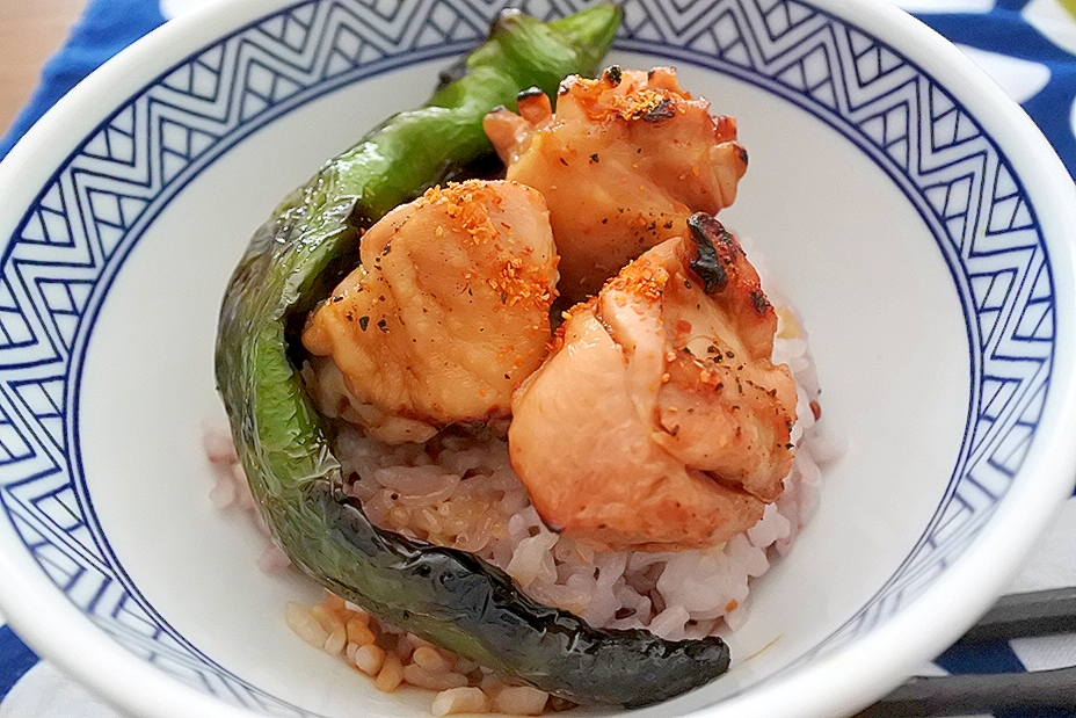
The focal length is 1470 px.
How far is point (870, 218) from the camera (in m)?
0.22
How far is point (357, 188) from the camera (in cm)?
20.9
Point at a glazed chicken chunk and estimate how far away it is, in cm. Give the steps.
Position in the image: (660, 404)
Edges: (597, 543), (734, 239)
Apparent size = √((734 - 597)² + (543 - 239)²) = 333 px
True size ≈ 4.0 cm
Depth = focal length × true size / apparent size = 1470 × 4.0 / 333 = 17.7 cm
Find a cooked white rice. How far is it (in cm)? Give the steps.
Position in the image: (525, 549)
Edges: (261, 563), (813, 512)
Apparent size = √((813 - 261)² + (563 - 512)²) = 554 px
True size ≈ 7.5 cm
Depth = focal length × true size / apparent size = 1470 × 7.5 / 554 = 19.9 cm
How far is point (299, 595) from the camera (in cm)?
20.3
